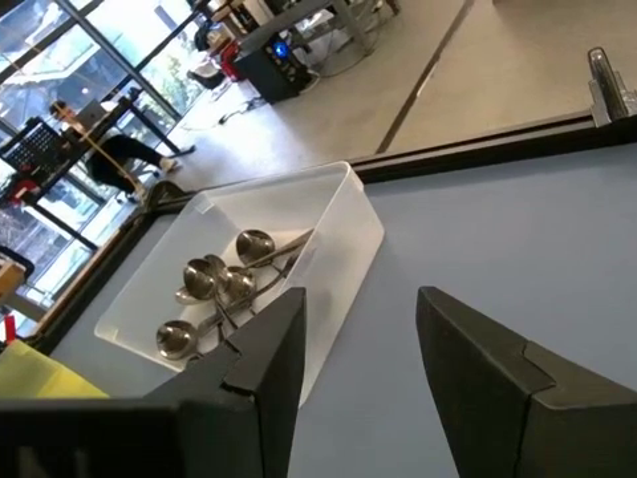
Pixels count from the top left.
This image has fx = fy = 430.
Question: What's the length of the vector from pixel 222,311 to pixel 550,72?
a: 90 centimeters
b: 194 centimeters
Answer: b

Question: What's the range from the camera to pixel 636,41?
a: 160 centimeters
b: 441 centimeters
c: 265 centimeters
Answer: a

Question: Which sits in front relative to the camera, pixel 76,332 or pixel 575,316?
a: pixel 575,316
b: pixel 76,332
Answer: a

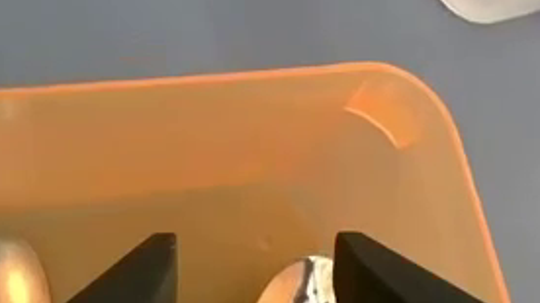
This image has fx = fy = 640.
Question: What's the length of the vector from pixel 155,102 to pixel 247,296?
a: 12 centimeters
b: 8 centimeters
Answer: b

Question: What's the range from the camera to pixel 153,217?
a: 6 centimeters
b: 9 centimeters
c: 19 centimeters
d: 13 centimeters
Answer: c

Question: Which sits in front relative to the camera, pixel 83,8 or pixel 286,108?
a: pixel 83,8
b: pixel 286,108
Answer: b

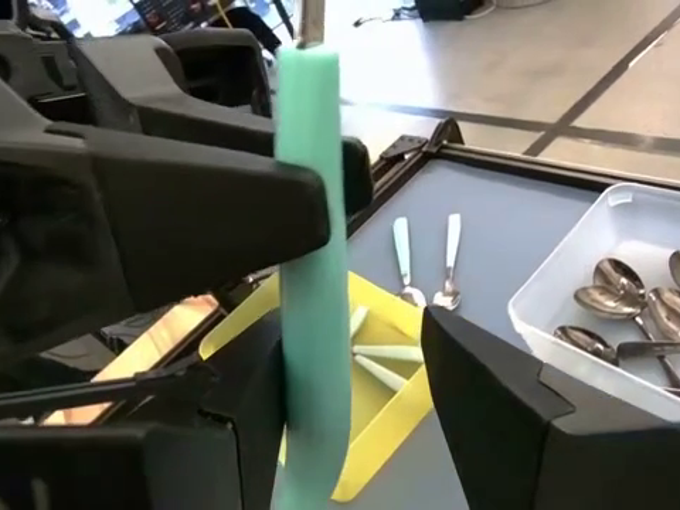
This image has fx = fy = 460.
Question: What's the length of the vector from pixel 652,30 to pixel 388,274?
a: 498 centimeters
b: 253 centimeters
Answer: b

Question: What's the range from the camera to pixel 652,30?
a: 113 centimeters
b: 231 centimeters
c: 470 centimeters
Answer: b

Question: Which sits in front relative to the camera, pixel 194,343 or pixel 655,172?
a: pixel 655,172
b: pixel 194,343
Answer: b

